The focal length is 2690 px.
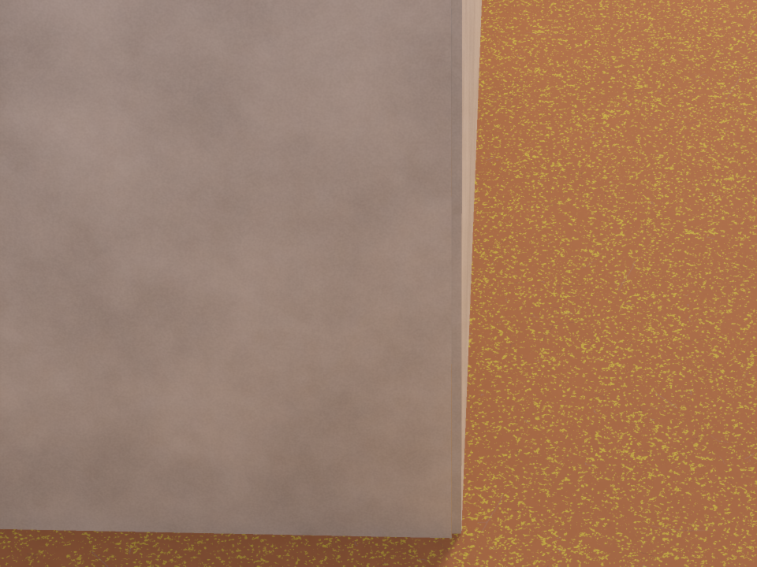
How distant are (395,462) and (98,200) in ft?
0.486

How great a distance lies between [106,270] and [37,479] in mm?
98

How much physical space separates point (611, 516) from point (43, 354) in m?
0.217

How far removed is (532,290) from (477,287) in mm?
23

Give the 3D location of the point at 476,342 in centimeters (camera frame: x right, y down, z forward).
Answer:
(3.9, 2.4, 108.2)

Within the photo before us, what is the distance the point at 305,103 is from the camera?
880 millimetres

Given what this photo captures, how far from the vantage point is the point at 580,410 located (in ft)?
3.428

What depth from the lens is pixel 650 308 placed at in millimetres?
1100

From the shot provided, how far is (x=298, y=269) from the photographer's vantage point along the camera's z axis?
91.9cm

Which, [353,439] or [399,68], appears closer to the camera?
[399,68]

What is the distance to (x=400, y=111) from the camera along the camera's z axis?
880mm

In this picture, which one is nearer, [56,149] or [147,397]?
[56,149]

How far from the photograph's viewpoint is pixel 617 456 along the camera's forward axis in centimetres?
102.1

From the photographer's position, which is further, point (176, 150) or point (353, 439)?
point (353, 439)

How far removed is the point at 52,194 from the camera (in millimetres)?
906

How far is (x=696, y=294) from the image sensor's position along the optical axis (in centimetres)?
110.7

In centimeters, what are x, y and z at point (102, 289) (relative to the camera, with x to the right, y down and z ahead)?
(-9.5, 0.2, 92.7)

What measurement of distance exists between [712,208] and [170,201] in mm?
332

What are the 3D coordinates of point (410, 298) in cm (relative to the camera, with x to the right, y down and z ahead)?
(1.1, 0.5, 92.3)

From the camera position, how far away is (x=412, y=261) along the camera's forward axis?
0.914 m

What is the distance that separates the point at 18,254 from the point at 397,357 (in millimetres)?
136
